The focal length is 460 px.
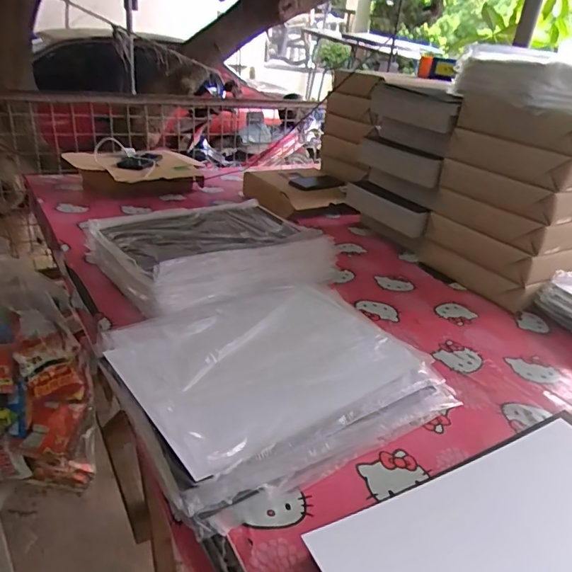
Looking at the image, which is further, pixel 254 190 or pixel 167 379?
pixel 254 190

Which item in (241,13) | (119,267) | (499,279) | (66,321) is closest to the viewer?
(119,267)

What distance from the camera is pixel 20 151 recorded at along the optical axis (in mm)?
1391

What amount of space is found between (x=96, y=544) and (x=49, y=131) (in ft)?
3.97

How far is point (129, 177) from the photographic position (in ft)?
4.14

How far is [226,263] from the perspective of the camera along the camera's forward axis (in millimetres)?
781

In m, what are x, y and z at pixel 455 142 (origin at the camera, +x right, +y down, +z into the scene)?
(0.359, -0.304, 0.968)

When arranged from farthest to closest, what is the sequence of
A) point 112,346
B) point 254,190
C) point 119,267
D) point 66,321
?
point 254,190 → point 66,321 → point 119,267 → point 112,346

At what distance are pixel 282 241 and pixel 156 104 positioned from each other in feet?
3.07

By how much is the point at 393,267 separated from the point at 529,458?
60.9cm

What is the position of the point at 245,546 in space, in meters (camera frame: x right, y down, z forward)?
(-0.039, 0.247, 0.434)

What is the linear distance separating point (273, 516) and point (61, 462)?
0.83 m

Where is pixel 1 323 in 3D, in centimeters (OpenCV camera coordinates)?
(-70.9, 9.2, 113.7)

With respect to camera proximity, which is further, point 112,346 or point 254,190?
point 254,190

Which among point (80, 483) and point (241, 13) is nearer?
point (80, 483)

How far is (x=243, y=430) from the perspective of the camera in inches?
20.80

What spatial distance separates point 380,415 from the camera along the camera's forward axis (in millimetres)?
574

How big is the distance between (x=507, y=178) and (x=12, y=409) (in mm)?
1148

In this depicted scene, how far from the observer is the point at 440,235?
1.04 metres

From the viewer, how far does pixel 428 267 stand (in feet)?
3.54

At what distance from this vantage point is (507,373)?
0.74 meters

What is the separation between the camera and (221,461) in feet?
1.53

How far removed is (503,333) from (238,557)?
643 mm
